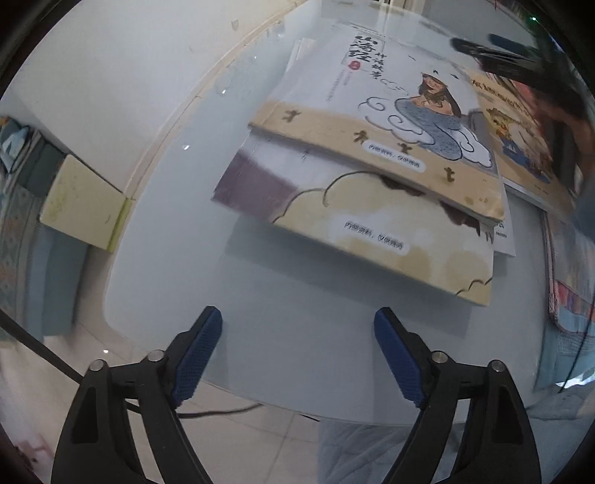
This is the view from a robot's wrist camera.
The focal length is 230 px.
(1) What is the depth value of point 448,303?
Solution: Roughly 4.5 inches.
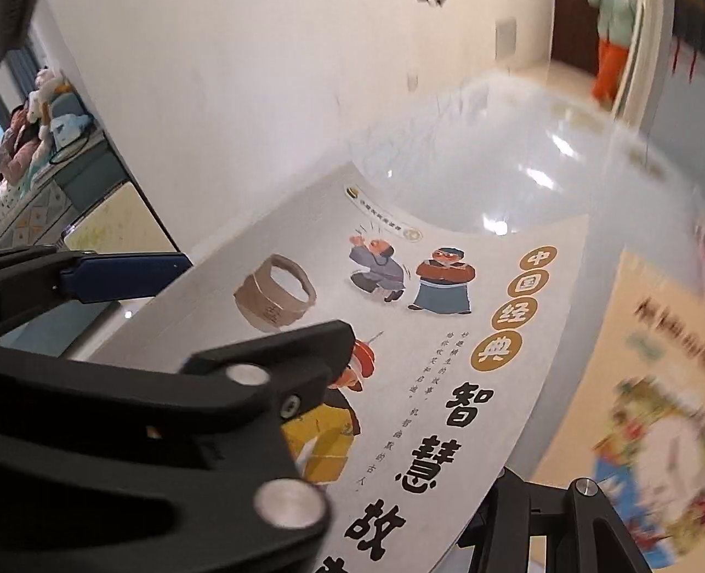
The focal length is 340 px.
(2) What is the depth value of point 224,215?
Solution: Roughly 46.4 inches.
